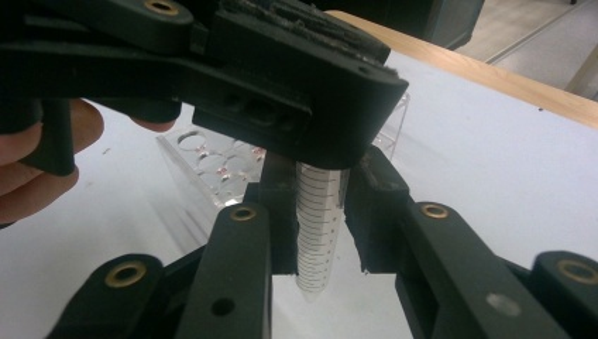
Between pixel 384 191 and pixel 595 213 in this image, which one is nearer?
pixel 384 191

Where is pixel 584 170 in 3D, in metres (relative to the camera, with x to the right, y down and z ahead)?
(0.246, 0.000, 0.261)

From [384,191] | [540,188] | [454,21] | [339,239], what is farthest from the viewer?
[454,21]

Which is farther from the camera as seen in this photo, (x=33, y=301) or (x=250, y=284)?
(x=33, y=301)

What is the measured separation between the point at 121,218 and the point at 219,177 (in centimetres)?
11.6

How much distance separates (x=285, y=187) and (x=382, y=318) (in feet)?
0.455

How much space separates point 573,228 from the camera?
0.730 ft

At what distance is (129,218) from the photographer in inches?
9.19

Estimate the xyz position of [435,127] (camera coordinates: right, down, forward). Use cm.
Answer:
(13.6, -4.2, 30.2)

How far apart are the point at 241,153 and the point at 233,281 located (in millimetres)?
130

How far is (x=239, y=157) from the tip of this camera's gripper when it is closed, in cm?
8.3

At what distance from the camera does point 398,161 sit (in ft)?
0.888

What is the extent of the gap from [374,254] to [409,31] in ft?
4.929

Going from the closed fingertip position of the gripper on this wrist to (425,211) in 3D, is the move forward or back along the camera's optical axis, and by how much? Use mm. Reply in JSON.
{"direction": "back", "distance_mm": 30}

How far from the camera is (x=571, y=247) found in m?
0.211

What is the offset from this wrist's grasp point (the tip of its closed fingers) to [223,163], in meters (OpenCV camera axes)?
(-0.052, -0.012, 0.065)

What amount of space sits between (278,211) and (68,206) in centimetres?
23.6

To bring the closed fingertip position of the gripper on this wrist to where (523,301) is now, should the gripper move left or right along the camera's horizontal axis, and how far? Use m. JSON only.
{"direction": "right", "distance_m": 0.031}

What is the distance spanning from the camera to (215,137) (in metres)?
0.192

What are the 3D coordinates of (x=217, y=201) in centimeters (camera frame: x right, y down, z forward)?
(-4.1, 1.6, 15.9)

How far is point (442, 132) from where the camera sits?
298 mm

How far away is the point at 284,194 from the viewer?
0.084 metres

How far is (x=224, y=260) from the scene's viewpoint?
6.5 centimetres

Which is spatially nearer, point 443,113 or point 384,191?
point 384,191

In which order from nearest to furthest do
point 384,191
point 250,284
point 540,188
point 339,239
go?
1. point 250,284
2. point 384,191
3. point 339,239
4. point 540,188

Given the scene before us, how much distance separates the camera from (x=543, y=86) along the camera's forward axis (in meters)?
0.388

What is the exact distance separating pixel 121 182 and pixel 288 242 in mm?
225
